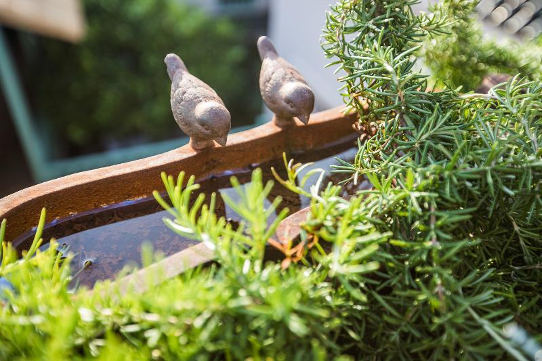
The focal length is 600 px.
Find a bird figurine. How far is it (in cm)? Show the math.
Location: (196, 107)
Opposite edges: (167, 54), (222, 145)
Size in the image = sqrt((222 - 167)^2 + (145 - 54)^2) = 106 px
Physical size: about 8.5 cm
Depth = focal length * physical size / size in the image = 600 * 8.5 / 106 = 48.1 cm
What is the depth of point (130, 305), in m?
0.330
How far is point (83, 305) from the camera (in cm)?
33.0
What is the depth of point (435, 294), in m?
0.344
